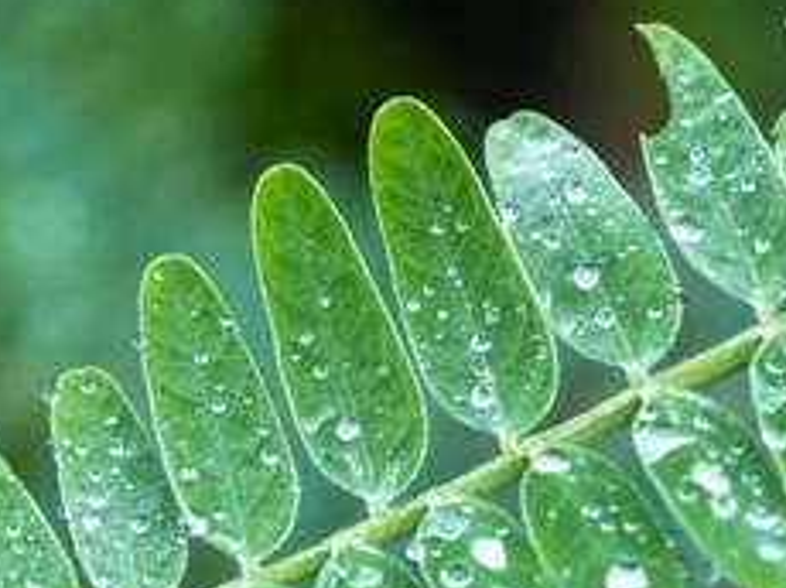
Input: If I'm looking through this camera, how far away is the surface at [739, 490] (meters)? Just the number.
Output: 0.225
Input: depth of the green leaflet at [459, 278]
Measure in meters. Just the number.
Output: 0.234
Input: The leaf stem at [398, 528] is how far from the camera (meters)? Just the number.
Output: 0.229
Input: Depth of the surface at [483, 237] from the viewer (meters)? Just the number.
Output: 0.232
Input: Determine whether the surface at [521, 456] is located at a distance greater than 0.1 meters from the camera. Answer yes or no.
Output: Yes.
